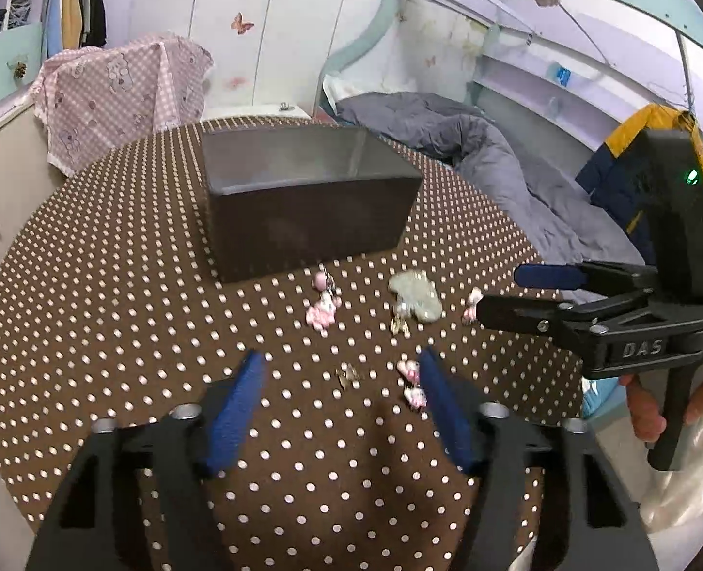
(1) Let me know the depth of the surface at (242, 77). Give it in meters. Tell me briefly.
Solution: The depth of the surface at (242, 77) is 1.256 meters.
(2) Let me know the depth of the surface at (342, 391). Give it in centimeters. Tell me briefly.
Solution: Measured from the camera, the surface at (342, 391) is 15.1 centimeters away.
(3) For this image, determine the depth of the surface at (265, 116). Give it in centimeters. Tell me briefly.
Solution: The z-distance from the camera to the surface at (265, 116) is 40.0 centimeters.
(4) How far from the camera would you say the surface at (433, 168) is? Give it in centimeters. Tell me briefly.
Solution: The surface at (433, 168) lies at roughly 38.8 centimeters from the camera.
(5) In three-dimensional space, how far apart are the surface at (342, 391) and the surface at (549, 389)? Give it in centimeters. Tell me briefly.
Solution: From the surface at (342, 391) to the surface at (549, 389) it is 15.4 centimeters.
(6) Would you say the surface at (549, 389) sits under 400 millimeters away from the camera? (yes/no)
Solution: yes
